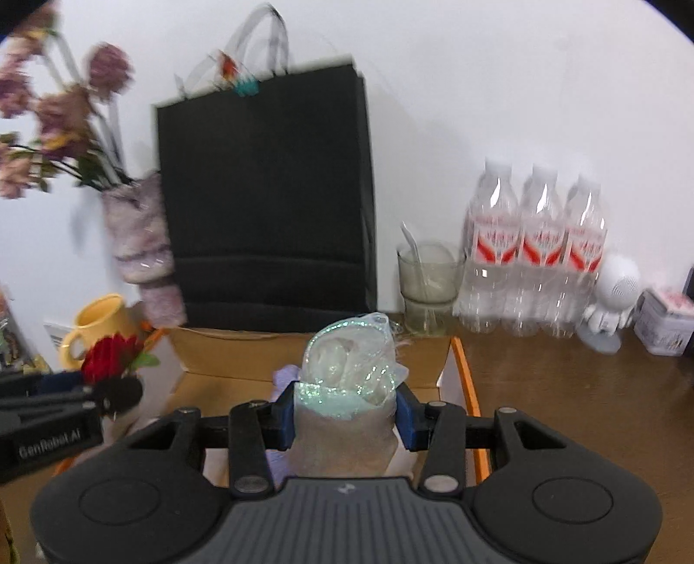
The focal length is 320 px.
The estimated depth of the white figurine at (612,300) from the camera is 32.6 centimeters.
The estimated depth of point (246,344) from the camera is 33.2 centimeters.
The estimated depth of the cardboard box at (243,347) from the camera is 33.4 centimeters.
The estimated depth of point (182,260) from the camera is 36.9 centimeters.
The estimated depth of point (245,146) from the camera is 28.9 centimeters.
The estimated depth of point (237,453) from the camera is 6.6 centimeters.
